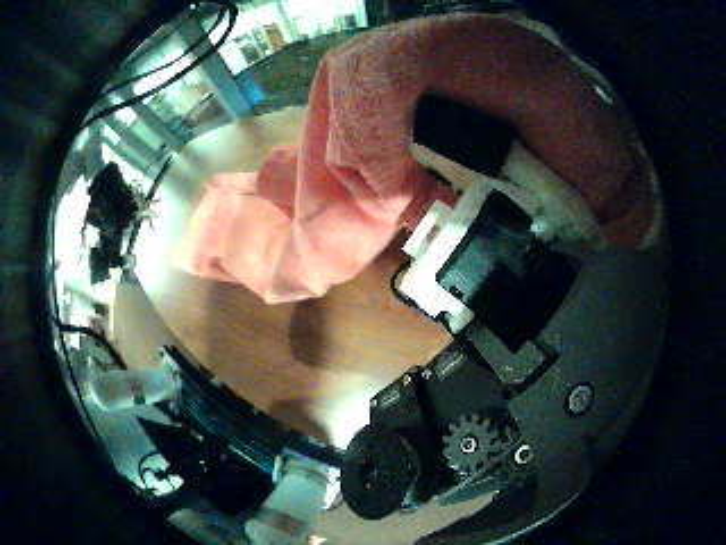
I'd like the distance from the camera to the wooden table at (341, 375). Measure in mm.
roughly 192 millimetres

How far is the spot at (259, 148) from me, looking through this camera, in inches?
roughly 12.4 inches

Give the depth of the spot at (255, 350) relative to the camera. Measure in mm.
roughly 212 millimetres

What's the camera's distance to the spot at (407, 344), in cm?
roughly 19.1 centimetres

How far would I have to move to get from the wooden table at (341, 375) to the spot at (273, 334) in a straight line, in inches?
roughly 4.3 inches

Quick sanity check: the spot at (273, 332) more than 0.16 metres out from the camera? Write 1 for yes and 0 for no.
1

